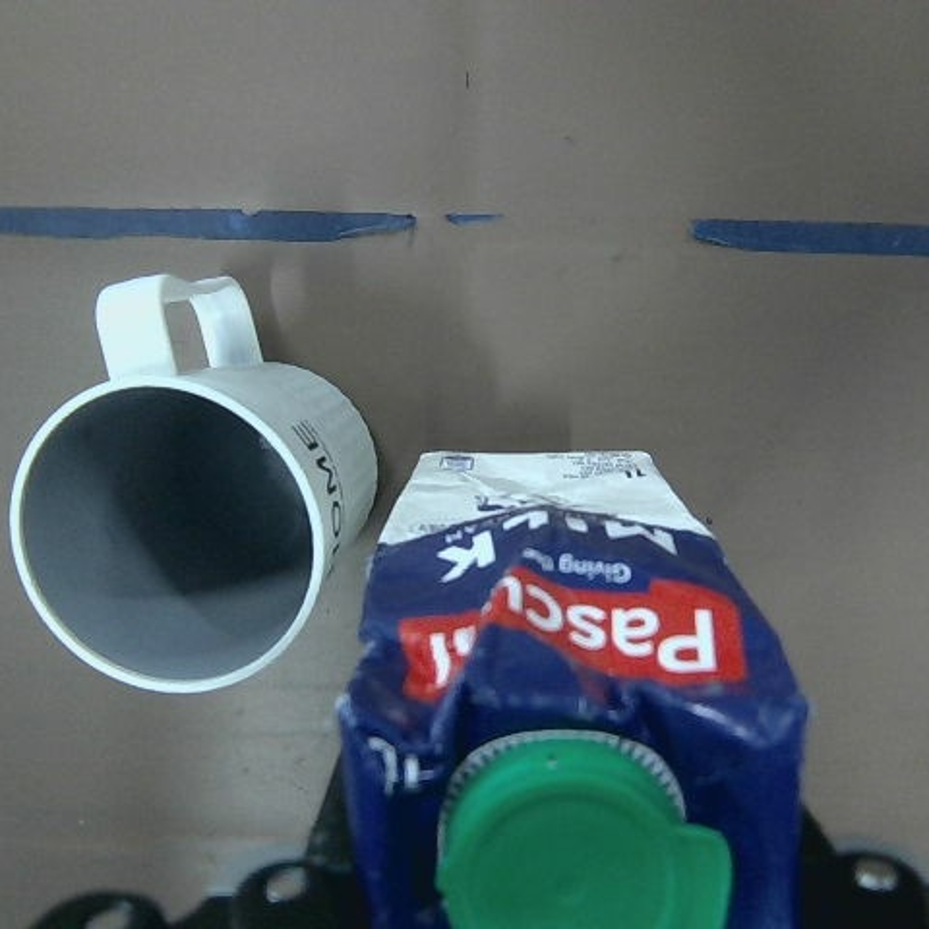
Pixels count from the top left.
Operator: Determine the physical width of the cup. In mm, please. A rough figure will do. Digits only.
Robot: 77
